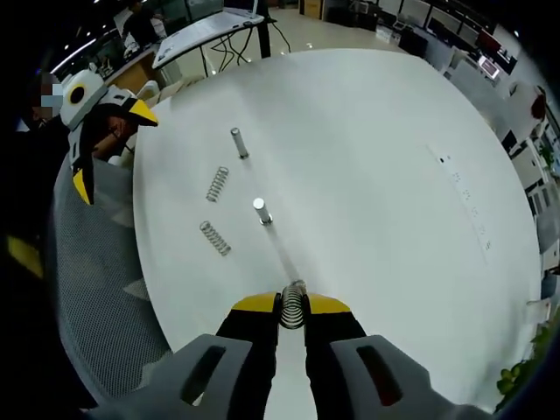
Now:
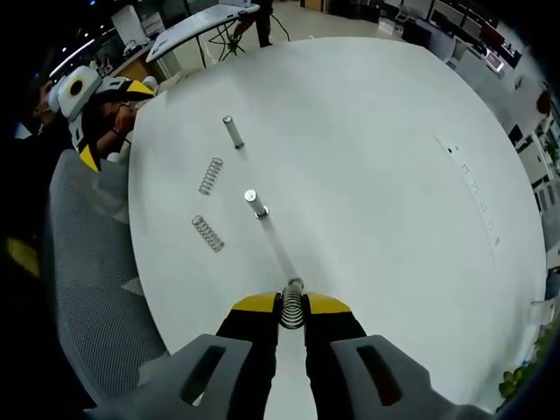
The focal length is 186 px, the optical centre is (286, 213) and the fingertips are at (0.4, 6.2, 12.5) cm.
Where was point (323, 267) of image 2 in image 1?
[323, 271]
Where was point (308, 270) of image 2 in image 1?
[310, 274]
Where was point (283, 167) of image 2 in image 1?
[286, 177]
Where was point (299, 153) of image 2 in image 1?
[301, 164]
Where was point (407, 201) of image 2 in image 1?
[400, 209]
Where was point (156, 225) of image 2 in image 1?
[162, 230]
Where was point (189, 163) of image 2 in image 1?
[194, 171]
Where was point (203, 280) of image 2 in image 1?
[209, 283]
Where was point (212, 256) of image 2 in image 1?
[219, 261]
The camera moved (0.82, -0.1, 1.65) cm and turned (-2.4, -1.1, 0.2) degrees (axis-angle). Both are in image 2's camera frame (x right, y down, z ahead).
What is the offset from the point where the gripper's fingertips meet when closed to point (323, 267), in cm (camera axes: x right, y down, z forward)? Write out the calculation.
Same point in image 1: (323, 271)
Lens distortion: small
Without the rotation = (323, 271) rotated by (2.4, 1.1, -0.2) degrees = (326, 263)
Disparity in y = 263 - 267 = -4 px, too small to triangulate
Estimated depth ~ 20.2 cm
Right of the camera ~ 4.1 cm
Down from the camera ~ 6.1 cm
From the fingertips = (right, down, depth) - fingertips = (4.1, 6.1, 20.2) - (0.4, 6.2, 12.5) = (3.7, -0.1, 7.7) cm
Between the fingers? no
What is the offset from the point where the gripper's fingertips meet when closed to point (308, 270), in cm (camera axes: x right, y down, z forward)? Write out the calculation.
Same point in image 1: (310, 274)
Lens distortion: small
Without the rotation = (310, 274) rotated by (2.4, 1.1, -0.2) degrees = (314, 266)
Disparity in x = 314 - 308 = 6 px, too small to triangulate
Estimated depth ~ 20.2 cm
Right of the camera ~ 2.4 cm
Down from the camera ~ 6.5 cm
From the fingertips = (right, down, depth) - fingertips = (2.4, 6.5, 20.2) - (0.4, 6.2, 12.5) = (2.0, 0.3, 7.7) cm
Between the fingers? no
